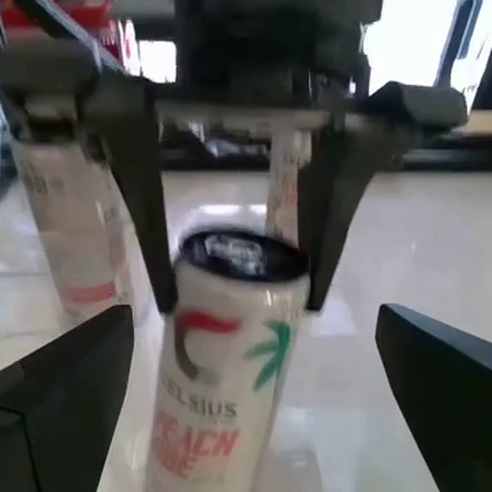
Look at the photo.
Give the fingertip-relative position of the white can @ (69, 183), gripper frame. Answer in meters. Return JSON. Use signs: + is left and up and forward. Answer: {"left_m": 0.097, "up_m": 0.000, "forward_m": 0.154}
